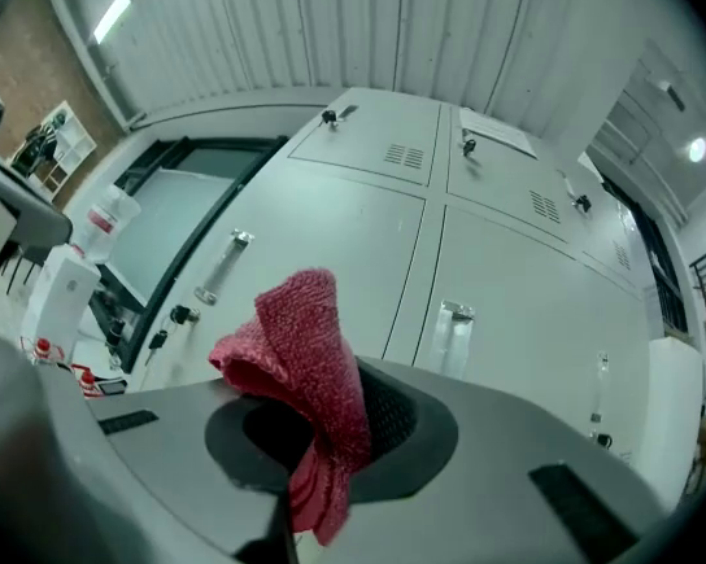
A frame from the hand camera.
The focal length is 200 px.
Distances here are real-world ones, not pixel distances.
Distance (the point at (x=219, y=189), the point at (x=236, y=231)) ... 162.0 cm
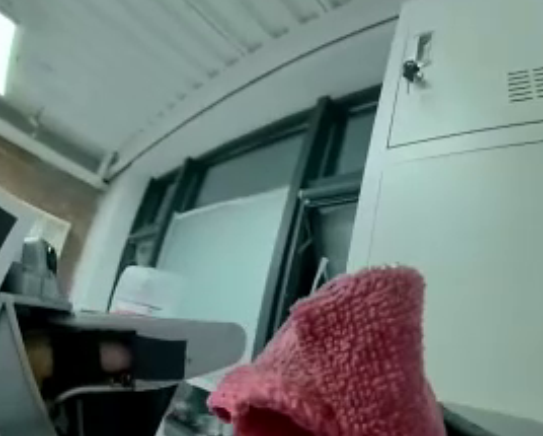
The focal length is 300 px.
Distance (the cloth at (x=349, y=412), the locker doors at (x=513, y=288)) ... 25.0 cm
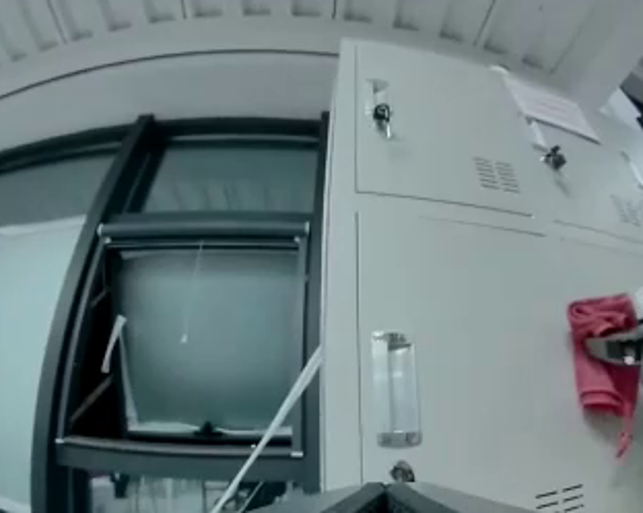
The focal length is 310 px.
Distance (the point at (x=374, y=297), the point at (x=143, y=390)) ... 126.3 cm
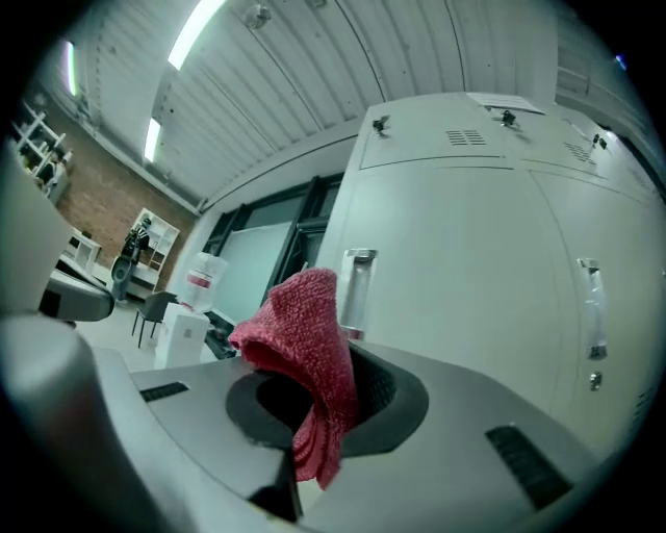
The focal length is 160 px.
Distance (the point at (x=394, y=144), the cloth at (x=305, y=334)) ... 36.7 cm
